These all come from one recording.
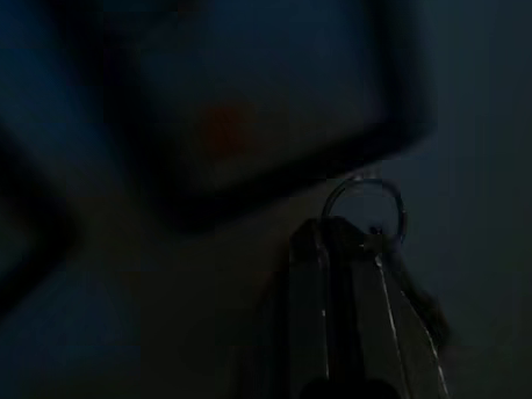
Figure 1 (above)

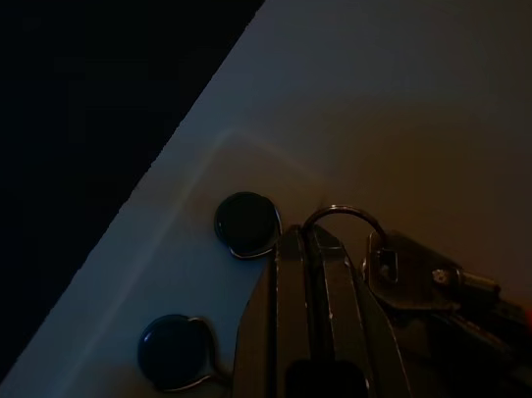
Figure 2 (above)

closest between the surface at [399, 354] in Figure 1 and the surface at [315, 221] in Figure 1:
surface at [399, 354] in Figure 1
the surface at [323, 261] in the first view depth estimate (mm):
88
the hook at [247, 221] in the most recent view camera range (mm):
120
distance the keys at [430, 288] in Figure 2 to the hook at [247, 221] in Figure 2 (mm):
55
